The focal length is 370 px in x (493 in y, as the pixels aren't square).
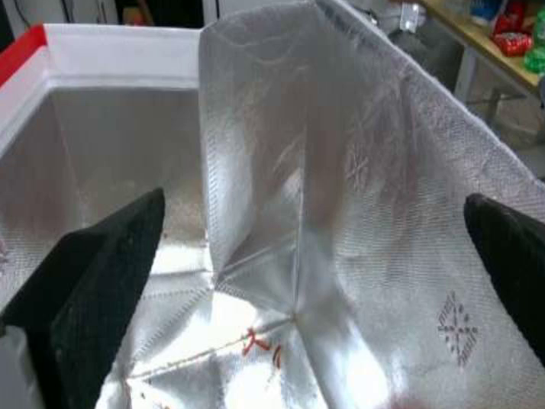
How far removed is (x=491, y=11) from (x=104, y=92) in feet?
3.85

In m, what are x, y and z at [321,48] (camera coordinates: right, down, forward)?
(0.038, -0.090, 0.281)

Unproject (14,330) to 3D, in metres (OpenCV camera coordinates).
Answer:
(-0.046, 0.017, 0.068)

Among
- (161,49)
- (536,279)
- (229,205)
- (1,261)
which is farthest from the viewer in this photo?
(229,205)

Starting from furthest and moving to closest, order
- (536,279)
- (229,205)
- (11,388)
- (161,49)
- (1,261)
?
(229,205), (161,49), (1,261), (536,279), (11,388)

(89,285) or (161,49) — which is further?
(161,49)

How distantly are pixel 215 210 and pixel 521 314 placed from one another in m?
0.25

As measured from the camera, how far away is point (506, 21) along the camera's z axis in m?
1.02

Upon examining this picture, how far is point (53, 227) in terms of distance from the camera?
9.79 inches

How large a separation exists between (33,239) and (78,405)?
7.16 inches

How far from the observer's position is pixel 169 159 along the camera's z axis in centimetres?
29.3

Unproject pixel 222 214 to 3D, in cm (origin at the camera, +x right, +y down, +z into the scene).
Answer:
(-4.2, 0.6, 32.1)

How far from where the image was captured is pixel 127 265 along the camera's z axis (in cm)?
9.6

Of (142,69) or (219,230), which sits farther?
(219,230)

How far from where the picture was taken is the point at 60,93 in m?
0.24

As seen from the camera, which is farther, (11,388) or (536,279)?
(536,279)

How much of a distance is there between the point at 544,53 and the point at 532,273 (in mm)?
1067

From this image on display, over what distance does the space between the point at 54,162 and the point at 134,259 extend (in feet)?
0.60

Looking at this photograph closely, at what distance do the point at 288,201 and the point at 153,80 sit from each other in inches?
5.82

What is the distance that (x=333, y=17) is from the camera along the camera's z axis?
0.27 m

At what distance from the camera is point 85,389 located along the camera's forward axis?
0.262 ft

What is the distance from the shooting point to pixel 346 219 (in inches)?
11.98

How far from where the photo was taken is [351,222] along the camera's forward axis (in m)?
0.30
